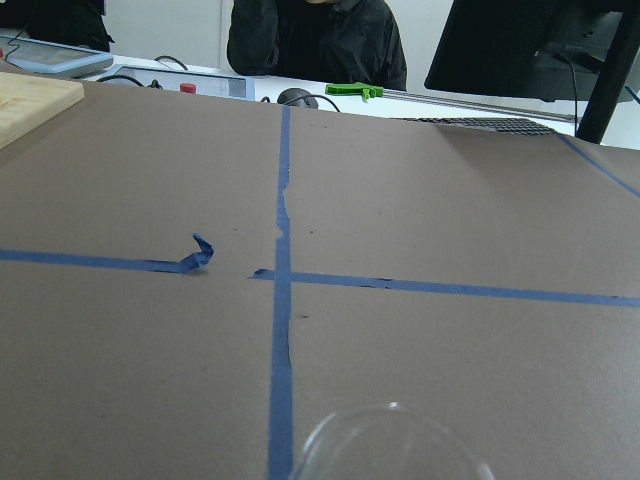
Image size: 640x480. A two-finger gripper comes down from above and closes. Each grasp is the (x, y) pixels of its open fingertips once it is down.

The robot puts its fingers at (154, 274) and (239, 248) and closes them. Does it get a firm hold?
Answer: Yes

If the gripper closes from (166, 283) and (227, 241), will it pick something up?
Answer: Yes

